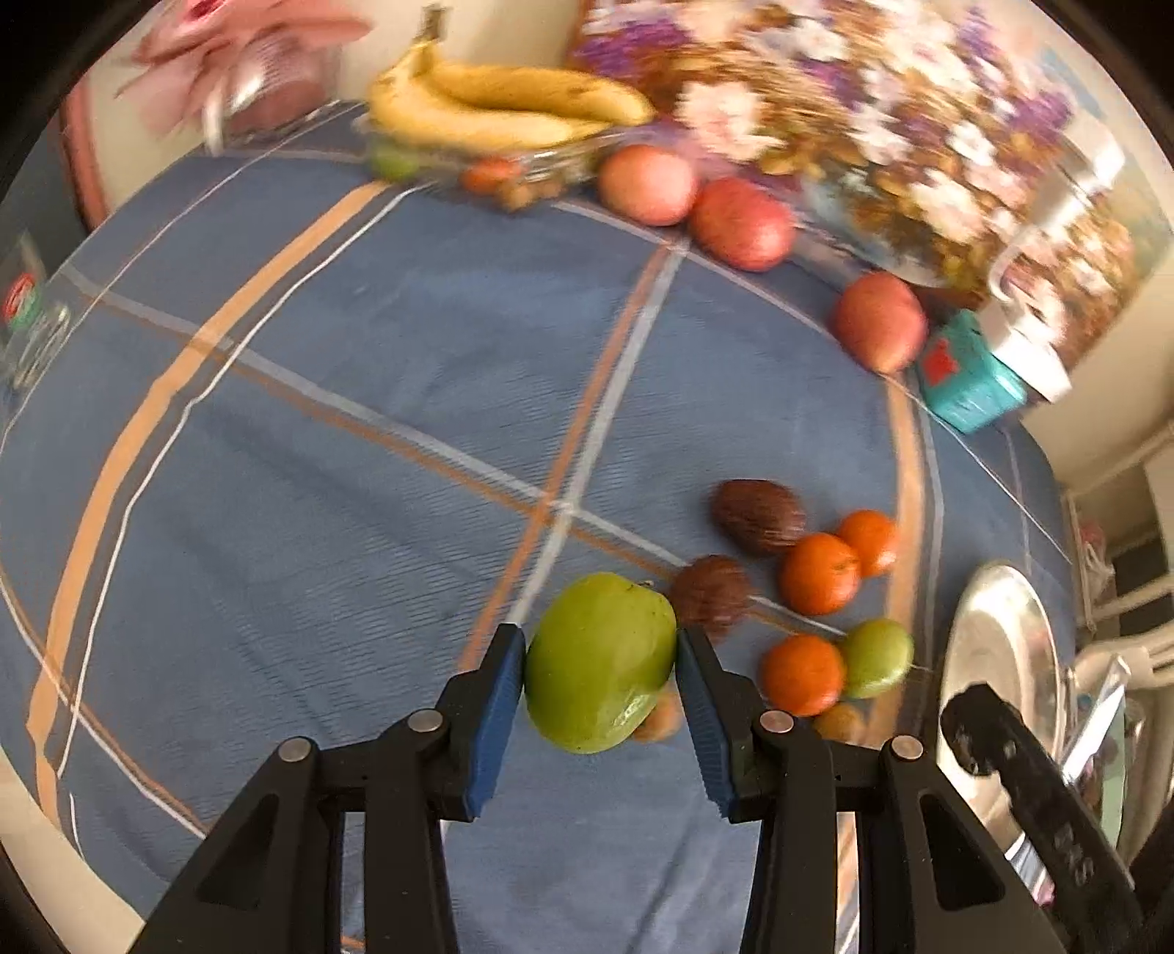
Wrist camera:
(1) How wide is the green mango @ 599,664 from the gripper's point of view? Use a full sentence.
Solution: The span of the green mango @ 599,664 from edge to edge is 3.6 centimeters.
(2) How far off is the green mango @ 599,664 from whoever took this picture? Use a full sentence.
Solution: Seen from the camera, the green mango @ 599,664 lies at a depth of 9.9 centimeters.
